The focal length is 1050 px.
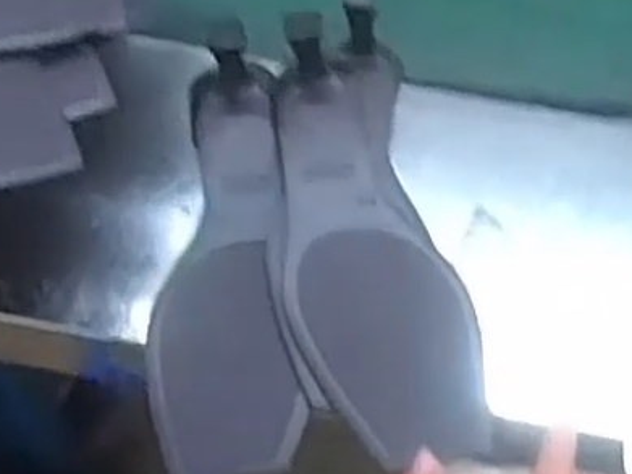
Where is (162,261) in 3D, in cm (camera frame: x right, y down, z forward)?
(-7.4, 1.2, 52.9)

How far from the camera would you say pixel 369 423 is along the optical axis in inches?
18.41

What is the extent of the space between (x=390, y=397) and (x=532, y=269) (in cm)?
10.5

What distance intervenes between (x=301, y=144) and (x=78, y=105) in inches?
4.93

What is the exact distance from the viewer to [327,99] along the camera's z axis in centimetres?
57.6

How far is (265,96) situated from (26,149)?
16.5 centimetres

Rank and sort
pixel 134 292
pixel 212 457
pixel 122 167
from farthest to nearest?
1. pixel 122 167
2. pixel 134 292
3. pixel 212 457

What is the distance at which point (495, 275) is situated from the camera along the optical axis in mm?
522

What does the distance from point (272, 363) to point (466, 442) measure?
0.097 m

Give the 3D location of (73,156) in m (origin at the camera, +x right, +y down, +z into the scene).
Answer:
(-0.102, -0.035, 0.466)

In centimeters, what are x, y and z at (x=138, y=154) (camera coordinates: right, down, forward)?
(-9.4, -4.5, 58.4)

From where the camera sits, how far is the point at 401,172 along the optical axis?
22.07 inches

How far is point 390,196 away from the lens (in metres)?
0.535

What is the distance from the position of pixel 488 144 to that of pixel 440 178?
0.039 m

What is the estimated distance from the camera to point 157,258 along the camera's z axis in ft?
1.758

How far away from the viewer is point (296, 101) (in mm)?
580

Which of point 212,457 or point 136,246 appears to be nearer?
point 212,457

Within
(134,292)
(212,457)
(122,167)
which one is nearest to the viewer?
(212,457)

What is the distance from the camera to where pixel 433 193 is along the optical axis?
55.1 centimetres

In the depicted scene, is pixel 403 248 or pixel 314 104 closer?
pixel 403 248

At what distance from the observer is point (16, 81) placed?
1.577ft

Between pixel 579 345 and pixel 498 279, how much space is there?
53 millimetres

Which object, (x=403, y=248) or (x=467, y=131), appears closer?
(x=403, y=248)
